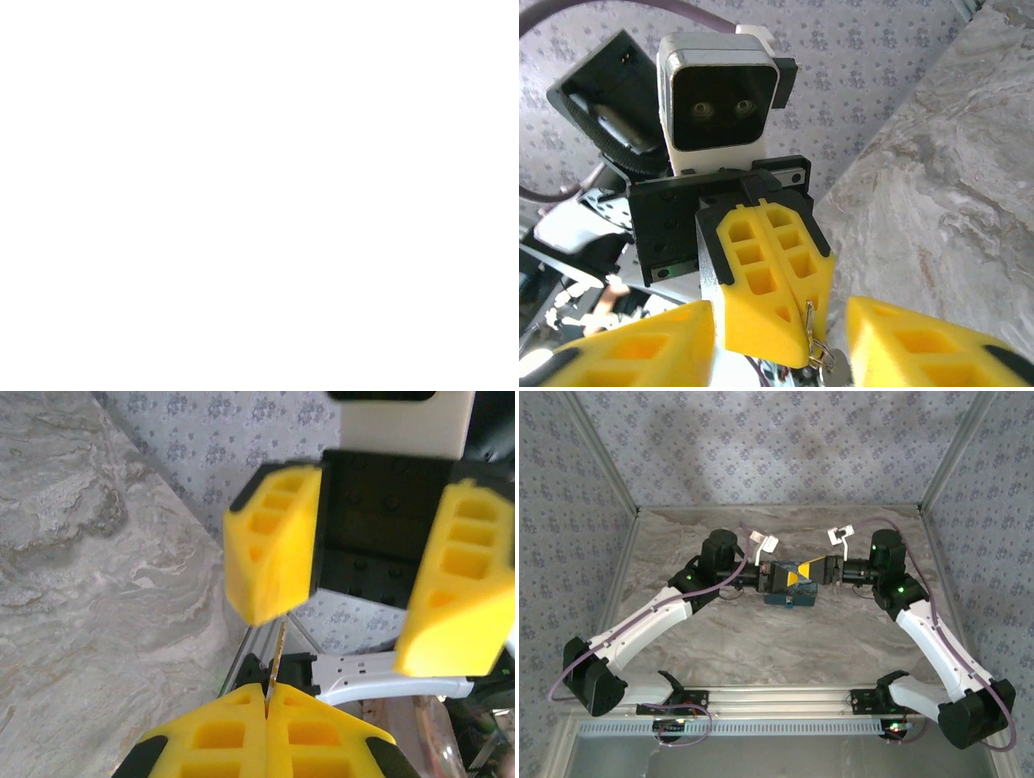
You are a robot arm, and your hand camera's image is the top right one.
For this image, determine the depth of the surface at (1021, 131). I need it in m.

It's 0.445 metres away.

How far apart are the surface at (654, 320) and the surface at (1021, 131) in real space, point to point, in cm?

About 54.2 centimetres apart.

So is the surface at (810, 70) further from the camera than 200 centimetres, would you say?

no

